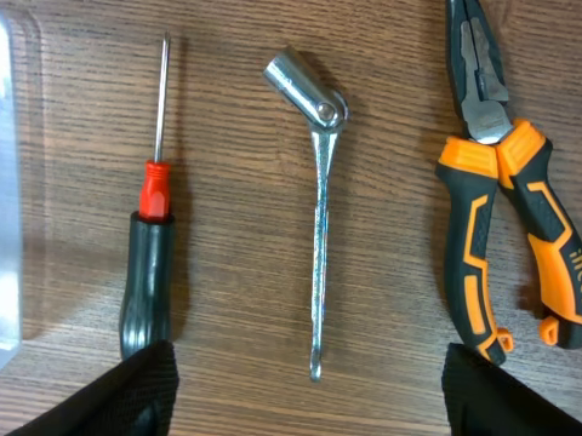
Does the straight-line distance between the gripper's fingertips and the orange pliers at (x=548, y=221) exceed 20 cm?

No.

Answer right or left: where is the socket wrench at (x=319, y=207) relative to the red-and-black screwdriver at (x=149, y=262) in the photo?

Right.

